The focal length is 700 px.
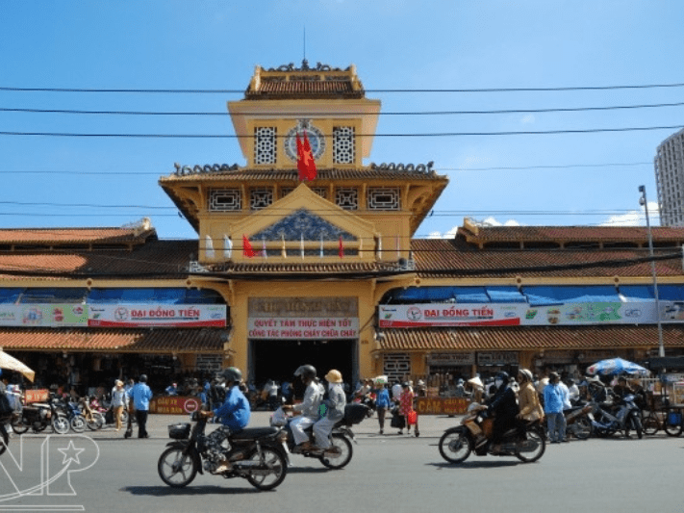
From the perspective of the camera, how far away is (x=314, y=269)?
85.2 ft

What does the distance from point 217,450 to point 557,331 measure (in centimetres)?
2018

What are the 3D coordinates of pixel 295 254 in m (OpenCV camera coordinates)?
(-1.82, -0.08, 27.25)

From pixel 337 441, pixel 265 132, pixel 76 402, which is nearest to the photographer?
pixel 337 441

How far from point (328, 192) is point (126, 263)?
924cm

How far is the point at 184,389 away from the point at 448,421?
32.2 ft

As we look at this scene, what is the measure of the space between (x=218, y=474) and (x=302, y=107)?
22.8 meters

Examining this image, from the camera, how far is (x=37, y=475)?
9873 mm

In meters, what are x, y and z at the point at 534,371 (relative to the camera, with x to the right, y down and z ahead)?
(7.49, 4.50, 27.27)

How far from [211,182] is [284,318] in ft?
20.6

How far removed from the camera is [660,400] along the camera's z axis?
737 inches

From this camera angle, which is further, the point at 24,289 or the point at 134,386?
the point at 24,289

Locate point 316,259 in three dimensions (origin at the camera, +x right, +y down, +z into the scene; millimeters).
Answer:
(-977, 111, 27047)

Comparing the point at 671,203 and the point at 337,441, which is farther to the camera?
the point at 671,203

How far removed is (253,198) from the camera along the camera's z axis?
2909 centimetres

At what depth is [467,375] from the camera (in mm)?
27032

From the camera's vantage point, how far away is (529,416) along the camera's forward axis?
11909 millimetres

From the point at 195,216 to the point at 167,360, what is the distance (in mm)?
6765

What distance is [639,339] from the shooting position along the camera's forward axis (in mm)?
26152

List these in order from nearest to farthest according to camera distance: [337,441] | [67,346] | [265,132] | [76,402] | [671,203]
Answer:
[337,441]
[76,402]
[67,346]
[265,132]
[671,203]

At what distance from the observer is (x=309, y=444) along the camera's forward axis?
1084 centimetres

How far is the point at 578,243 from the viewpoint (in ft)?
105
